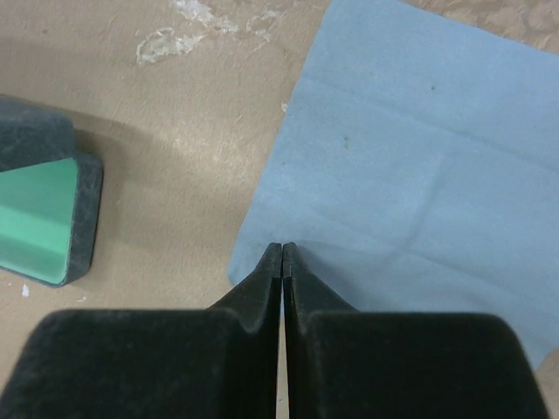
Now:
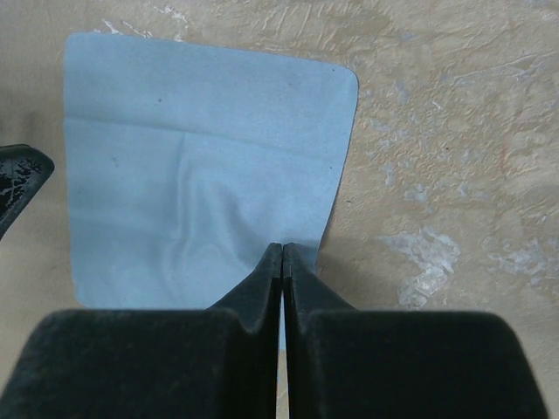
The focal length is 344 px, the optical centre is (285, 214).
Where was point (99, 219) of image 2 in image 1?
hidden
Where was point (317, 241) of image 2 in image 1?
hidden
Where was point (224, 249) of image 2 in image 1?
hidden
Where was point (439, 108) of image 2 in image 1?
out of view
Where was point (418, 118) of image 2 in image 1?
out of view
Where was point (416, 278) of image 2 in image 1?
out of view
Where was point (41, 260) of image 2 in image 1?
hidden
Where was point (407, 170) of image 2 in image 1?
out of view
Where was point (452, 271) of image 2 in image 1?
out of view
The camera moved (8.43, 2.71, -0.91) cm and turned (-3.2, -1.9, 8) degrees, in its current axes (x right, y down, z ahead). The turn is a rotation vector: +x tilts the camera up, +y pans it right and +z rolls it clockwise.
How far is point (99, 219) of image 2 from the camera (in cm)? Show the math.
Same point in image 1: hidden, so can't triangulate
Estimated depth: about 17.3 cm
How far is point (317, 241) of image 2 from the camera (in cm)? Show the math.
Same point in image 1: hidden, so can't triangulate
Estimated depth: about 14.9 cm
